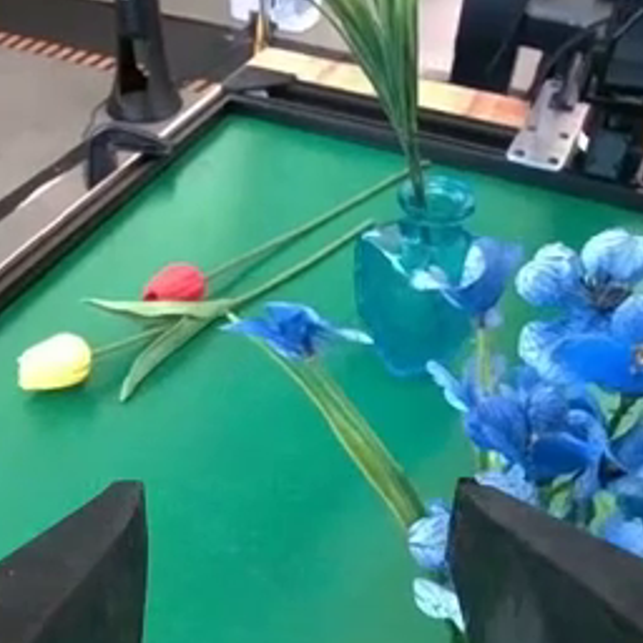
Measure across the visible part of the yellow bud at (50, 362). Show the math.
Real size: about 4.6 cm
Edges: (18, 362), (91, 362)
Apparent size = 91 - 18 = 73 px
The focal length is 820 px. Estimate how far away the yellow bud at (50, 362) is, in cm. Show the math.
Depth = focal length * real size / apparent size = 820 * 4.6 / 73 = 51.7 cm
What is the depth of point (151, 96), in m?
2.67
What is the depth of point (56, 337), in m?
0.53
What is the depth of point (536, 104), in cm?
81.8
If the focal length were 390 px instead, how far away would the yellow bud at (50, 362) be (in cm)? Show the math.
Depth = focal length * real size / apparent size = 390 * 4.6 / 73 = 24.6 cm
